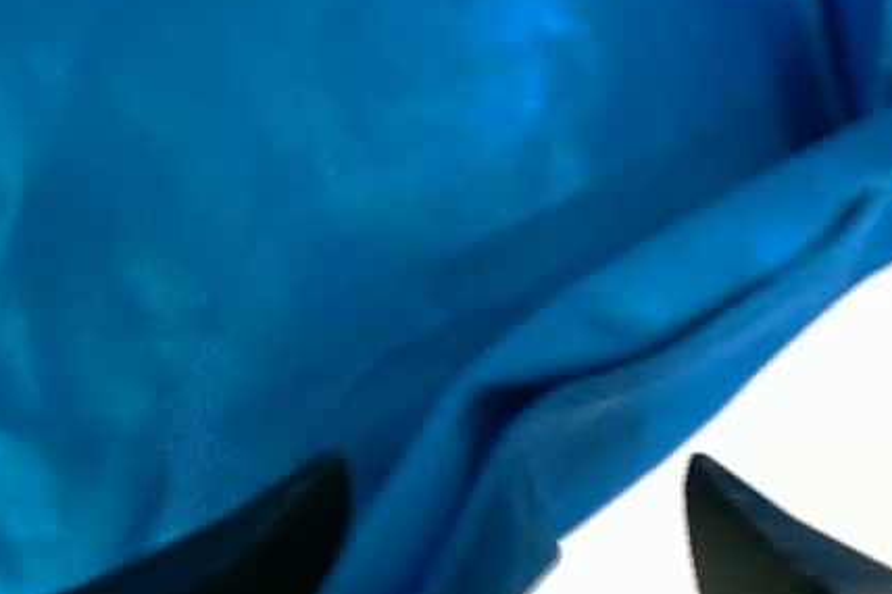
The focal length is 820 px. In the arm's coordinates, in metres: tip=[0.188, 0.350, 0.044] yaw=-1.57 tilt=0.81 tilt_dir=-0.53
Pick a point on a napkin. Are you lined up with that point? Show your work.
Napkin: pixel (274, 188)
Where the gripper would land if lowered vertically: (499, 465)
Offset right in the image ≈ -0.036 m
Offset up in the image ≈ 0.050 m
Image right, in the arm's axes = (cos(yaw), sin(yaw)) = (cos(-1.57), sin(-1.57)) = (0.001, -1.000)
Image up, in the arm's axes = (-sin(yaw), cos(yaw)) = (1.000, 0.001)
Move = offset right · image right + offset up · image up = -0.036 · (0.001, -1.000) + 0.050 · (1.000, 0.001) = (0.050, 0.036) m
New position = tip + move = (0.188, 0.350) + (0.050, 0.036) = (0.238, 0.386) m
Distance to move = √(0.050² + 0.036²) = 0.062 m
Lined up (within 0.02 m)? 0.062 ≥ 0.02, so no
